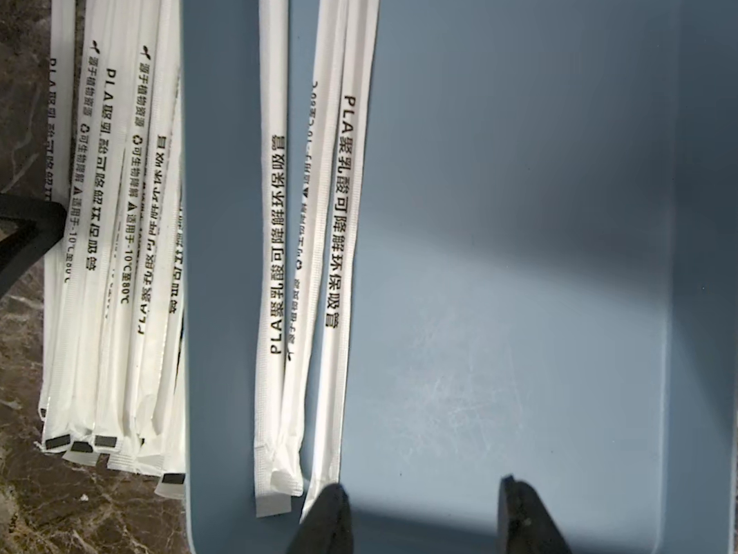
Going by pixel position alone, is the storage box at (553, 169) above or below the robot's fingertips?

The storage box at (553, 169) appears above the robot's fingertips in the image.

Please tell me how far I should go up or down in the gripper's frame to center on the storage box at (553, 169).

For the arm to point straight at the storage box at (553, 169), its up/down shift in the gripper's frame is 30 millimeters up.

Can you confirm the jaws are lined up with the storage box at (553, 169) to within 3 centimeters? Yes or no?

no

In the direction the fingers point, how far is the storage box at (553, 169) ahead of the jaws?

The remaining forward travel before the fingers are even with the storage box at (553, 169) is 104 millimeters.

